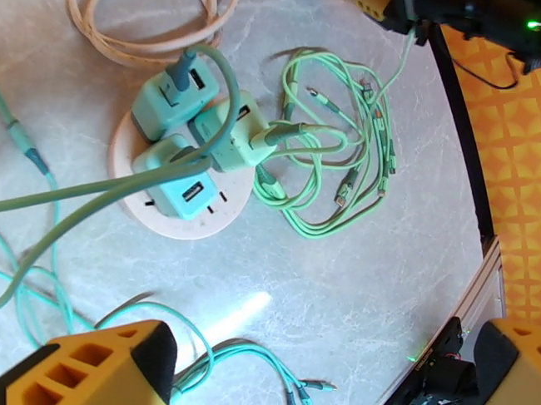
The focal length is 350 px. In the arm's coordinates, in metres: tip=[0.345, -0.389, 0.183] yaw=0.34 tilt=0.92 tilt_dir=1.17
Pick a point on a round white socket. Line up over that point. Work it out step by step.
Round white socket: pixel (202, 225)
Spot straight below the gripper: (156, 263)
Gap right in the image: about 0.023 m
Gap up in the image: about 0.028 m
Image right, in the arm's axes = (cos(yaw), sin(yaw)) = (cos(0.34), sin(0.34)) = (0.943, 0.333)
Image up, in the arm's axes = (-sin(yaw), cos(yaw)) = (-0.333, 0.943)
Move = gap right * image right + gap up * image up = 0.023 * (0.943, 0.333) + 0.028 * (-0.333, 0.943) = (0.012, 0.034) m
Goal = tip + move = (0.345, -0.389) + (0.012, 0.034) = (0.357, -0.355) m
Distance to move = sqrt(0.012^2 + 0.034^2) = 0.036 m
Lined up to begin with (within 0.02 m)? 0.036 >= 0.02, so no
